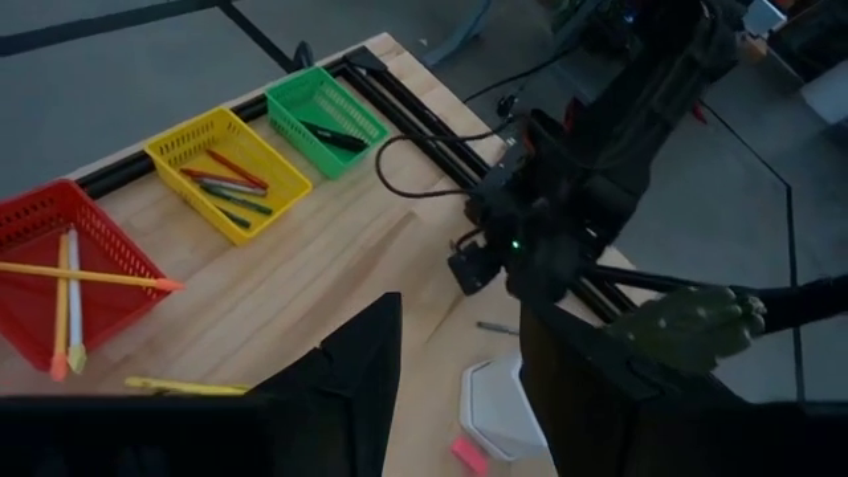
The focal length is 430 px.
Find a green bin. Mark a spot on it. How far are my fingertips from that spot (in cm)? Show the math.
Where the fingertips would meet: pixel (466, 317), depth: about 11.0 cm
Green bin: pixel (308, 98), depth: about 66.0 cm
Forward = object depth - fingertip depth = 66.0 - 11.0 = 55.0 cm
Right of the fingertips: about -19.3 cm
Down from the fingertips: about -24.0 cm
Straight-line distance = sqrt(forward^2 + right^2 + down^2) = sqrt(55.0^2 + (-19.3)^2 + (-24.0)^2) = 63.0 cm
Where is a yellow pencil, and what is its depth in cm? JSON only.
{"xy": [163, 284], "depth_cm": 39.3}
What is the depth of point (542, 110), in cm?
245.5
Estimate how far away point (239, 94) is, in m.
1.658
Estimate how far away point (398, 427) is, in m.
0.502
